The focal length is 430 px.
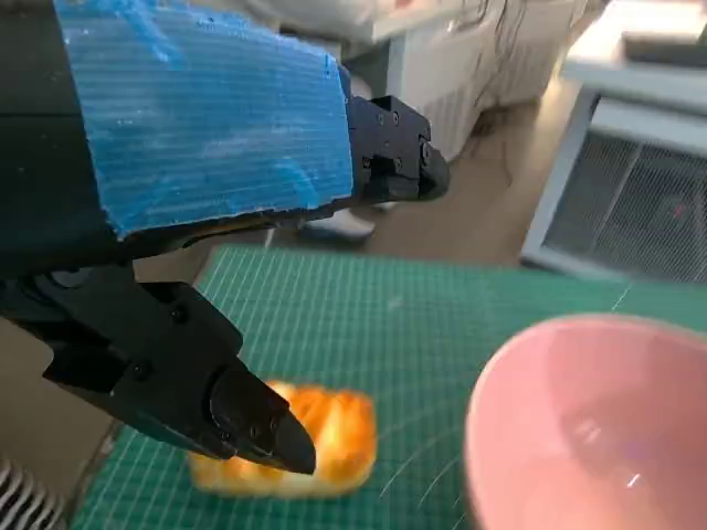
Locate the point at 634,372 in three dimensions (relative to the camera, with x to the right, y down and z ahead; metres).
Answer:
(0.166, 0.062, 0.253)

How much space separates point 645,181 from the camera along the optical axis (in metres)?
1.125

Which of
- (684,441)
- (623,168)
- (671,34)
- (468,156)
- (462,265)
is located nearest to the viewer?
(684,441)

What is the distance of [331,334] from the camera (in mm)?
361

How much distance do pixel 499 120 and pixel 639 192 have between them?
1.529 m

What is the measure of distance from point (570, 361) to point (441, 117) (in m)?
1.635

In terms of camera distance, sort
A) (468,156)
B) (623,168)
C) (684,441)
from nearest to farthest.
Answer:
(684,441) → (623,168) → (468,156)

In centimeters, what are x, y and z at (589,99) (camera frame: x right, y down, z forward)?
(54.1, -38.3, 97.8)

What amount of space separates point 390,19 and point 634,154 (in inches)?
28.49

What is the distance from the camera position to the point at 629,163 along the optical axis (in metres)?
1.131

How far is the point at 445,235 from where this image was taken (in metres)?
1.631

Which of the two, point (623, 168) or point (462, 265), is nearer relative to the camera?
point (462, 265)

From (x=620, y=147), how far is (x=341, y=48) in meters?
0.779

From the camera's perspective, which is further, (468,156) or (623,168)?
(468,156)

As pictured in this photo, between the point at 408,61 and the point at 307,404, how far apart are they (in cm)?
126.5

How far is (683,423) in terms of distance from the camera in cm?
24.5

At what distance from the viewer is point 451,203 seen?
5.941 ft

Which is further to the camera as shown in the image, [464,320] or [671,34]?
[671,34]

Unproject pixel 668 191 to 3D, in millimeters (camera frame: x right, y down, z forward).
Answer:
(814, -196, 1102)

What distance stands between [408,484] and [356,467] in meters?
0.051

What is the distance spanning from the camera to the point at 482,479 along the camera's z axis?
17.9 centimetres

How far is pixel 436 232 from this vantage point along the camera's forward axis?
1.640 meters

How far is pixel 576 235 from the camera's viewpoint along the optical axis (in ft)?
4.369
